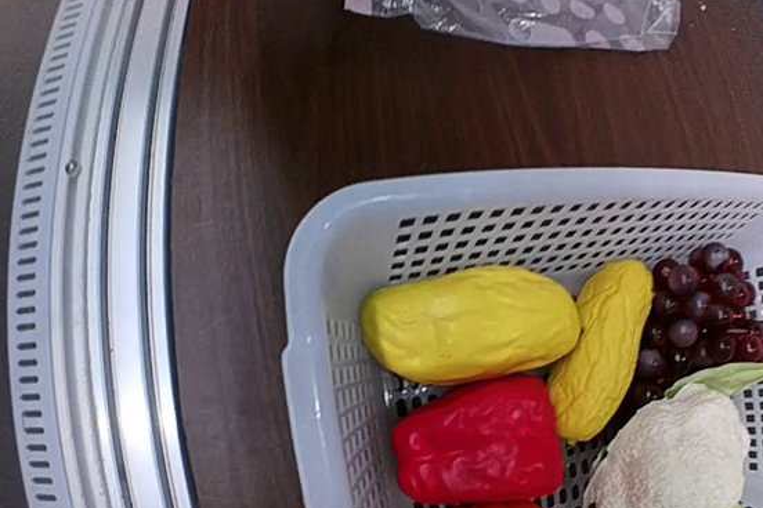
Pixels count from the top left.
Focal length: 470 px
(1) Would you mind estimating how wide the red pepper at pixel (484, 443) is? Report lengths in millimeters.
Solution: 77
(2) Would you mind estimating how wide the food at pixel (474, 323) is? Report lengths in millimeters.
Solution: 56
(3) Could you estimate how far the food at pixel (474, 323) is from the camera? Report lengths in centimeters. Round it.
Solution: 23
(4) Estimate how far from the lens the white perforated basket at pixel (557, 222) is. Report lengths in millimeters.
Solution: 232
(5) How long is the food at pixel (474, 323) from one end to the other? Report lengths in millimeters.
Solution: 111
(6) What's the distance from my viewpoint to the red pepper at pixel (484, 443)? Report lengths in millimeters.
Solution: 214
